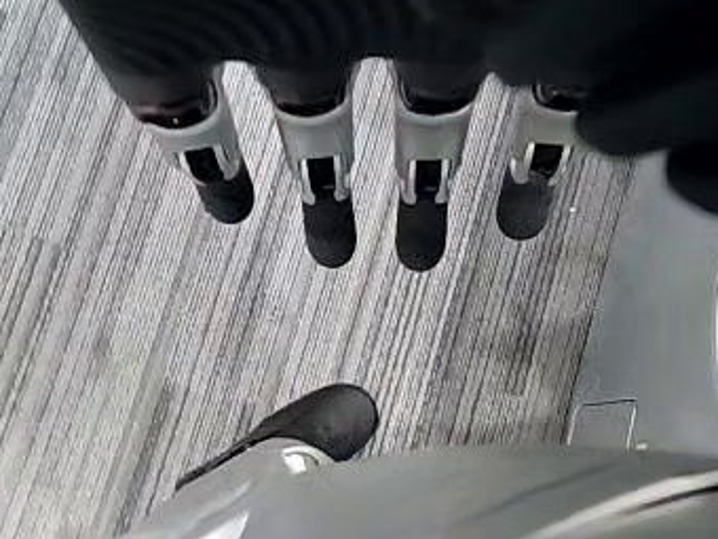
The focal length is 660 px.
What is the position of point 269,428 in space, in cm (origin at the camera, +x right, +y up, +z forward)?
(-7.0, -12.4, 50.5)

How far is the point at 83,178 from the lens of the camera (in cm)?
57.9

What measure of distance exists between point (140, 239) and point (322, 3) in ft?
1.700

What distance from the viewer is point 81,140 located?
586 millimetres

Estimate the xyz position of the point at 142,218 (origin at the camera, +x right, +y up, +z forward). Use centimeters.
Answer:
(-18.1, 4.0, 57.1)

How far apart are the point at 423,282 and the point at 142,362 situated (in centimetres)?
24.4

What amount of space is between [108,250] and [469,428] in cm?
33.6

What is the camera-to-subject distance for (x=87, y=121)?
58.9 centimetres

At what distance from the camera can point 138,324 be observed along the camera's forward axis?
1.826ft

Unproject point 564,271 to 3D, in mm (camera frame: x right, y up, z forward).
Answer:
(177, -3, 565)

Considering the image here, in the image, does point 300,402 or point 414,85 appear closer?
point 414,85

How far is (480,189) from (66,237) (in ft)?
1.151

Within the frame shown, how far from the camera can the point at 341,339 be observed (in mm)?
544

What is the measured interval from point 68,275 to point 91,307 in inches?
1.28

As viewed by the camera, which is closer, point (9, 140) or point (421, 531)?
point (421, 531)

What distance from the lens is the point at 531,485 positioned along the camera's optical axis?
0.127 metres

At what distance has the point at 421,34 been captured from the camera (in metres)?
0.087

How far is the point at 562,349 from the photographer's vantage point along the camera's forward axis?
551 millimetres

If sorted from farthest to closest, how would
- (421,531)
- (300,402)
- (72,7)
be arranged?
(300,402), (421,531), (72,7)

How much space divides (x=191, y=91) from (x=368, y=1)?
0.172ft

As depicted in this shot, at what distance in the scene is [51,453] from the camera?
0.536 metres

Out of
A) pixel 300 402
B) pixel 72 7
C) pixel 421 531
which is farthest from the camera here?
pixel 300 402

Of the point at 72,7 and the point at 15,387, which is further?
the point at 15,387
